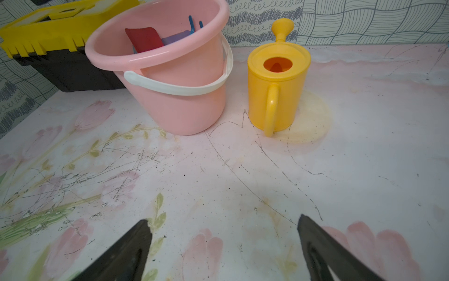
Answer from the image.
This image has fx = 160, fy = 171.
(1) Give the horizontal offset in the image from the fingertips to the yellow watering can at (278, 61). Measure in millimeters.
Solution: Right: 87 mm.
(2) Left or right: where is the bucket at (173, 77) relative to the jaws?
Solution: Left.
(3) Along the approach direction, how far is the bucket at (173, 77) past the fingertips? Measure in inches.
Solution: About 6.1 in.
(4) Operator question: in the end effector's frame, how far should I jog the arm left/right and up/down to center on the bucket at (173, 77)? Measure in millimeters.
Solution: Left: 66 mm, up: 61 mm.
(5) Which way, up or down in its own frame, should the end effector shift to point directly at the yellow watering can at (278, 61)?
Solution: Up.
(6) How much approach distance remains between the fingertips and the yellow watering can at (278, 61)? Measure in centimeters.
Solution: About 21.2 cm.
